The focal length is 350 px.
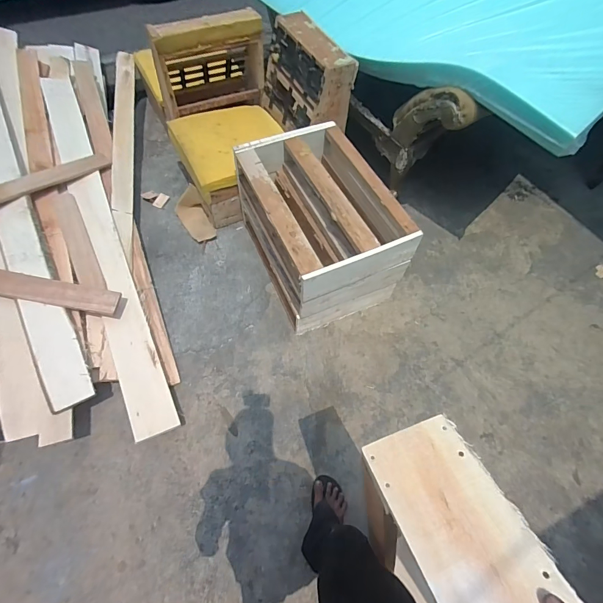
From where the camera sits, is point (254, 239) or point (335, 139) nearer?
point (335, 139)

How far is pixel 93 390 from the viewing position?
3.920 feet

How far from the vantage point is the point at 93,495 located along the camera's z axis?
3.847 feet

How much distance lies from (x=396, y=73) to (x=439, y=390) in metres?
1.334

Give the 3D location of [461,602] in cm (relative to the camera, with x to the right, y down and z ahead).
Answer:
(19.0, 35.8, 42.1)

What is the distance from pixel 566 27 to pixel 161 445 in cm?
215.1

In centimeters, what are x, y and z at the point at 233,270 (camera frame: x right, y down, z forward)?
(-31.5, -14.6, 164.3)

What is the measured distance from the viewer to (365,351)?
148.4 centimetres

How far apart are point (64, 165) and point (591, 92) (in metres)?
2.079

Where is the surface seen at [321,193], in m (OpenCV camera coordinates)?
(0.076, -0.399, 1.313)

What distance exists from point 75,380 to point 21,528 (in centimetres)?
47.1

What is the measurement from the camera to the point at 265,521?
116.6cm

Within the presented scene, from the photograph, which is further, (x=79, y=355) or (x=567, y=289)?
(x=567, y=289)

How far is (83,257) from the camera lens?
141.9 cm

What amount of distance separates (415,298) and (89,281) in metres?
1.358

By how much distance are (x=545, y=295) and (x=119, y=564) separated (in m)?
1.924

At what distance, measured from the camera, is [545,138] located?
121.2 cm

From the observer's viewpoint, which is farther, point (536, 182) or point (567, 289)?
point (536, 182)

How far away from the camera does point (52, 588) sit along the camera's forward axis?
41.22 inches

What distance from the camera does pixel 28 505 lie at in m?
1.148

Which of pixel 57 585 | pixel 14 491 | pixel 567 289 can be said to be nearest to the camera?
pixel 57 585

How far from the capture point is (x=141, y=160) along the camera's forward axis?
1.913 m

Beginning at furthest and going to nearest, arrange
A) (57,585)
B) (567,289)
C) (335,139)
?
(567,289) > (335,139) > (57,585)
